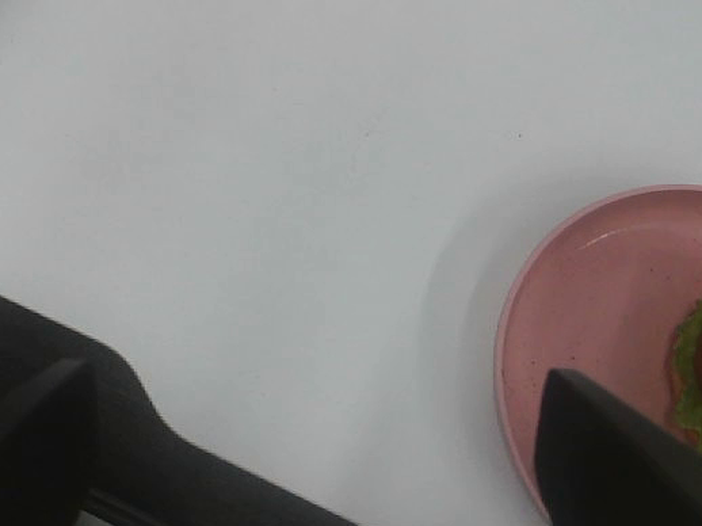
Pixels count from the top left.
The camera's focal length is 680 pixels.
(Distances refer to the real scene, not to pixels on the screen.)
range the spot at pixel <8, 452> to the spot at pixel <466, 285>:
29 centimeters
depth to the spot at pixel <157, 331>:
34 centimeters
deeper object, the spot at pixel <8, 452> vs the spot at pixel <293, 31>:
the spot at pixel <293, 31>
